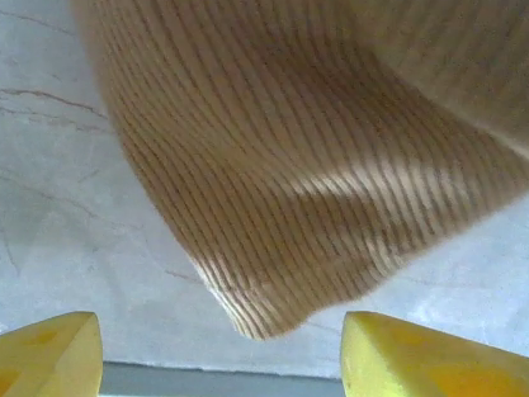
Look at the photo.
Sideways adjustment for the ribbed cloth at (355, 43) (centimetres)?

Right by 1.8 centimetres

